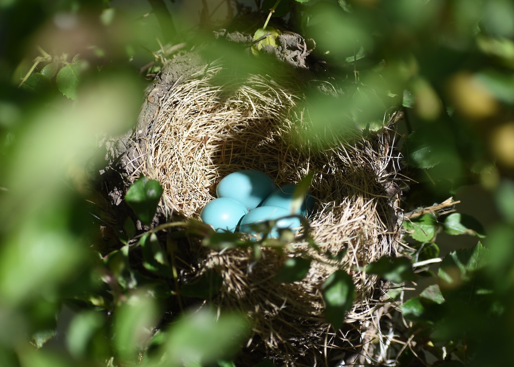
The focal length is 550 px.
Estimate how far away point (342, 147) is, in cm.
24.0
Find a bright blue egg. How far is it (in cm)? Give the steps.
Pixel: (246, 187)
Opposite edges: (216, 187), (276, 187)
Size in pixels = 276 − 216 = 60 px
Real size ≈ 2.9 cm
Distance from the camera = focal length × real size ÷ size in pixels = 550 × 2.9 ÷ 60 = 26.6 cm
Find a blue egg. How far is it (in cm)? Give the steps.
Pixel: (269, 216)
Opposite edges: (241, 220), (299, 219)
Size in pixels = √((299 − 241)² + (220 − 219)²) = 58 px
Real size ≈ 2.5 cm
Distance from the camera = focal length × real size ÷ size in pixels = 550 × 2.5 ÷ 58 = 23.7 cm
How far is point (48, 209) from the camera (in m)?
0.113
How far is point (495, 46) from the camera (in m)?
0.130
